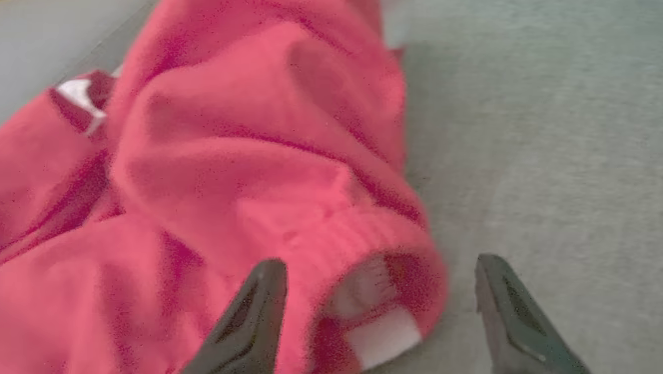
Between the point at (206, 12) and the point at (412, 162), the lens is nearest to the point at (206, 12).
Looking through the camera, the point at (625, 235) is about 0.153 m away.
The distance separating the point at (613, 270) and the point at (206, 12) is roughly 0.151 m.
The point at (613, 270) is at a depth of 0.146 m.
Between the point at (639, 172) and the point at (412, 162), the distance is 0.086 m.
